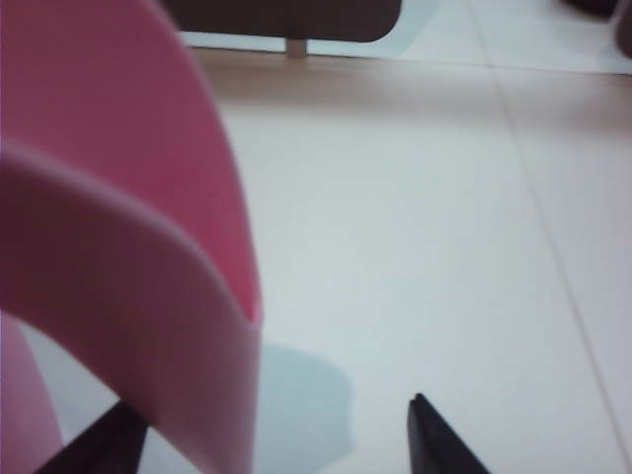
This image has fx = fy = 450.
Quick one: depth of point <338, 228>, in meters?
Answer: It's about 0.307 meters away.
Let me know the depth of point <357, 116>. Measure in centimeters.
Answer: Around 40.2 centimeters.
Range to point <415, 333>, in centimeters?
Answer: About 25.1 centimeters from the camera.
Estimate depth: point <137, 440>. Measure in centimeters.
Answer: Close to 9.3 centimeters.
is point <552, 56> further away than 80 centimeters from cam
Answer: No
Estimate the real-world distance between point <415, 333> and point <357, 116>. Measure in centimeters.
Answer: Estimated: 22.2 centimeters.
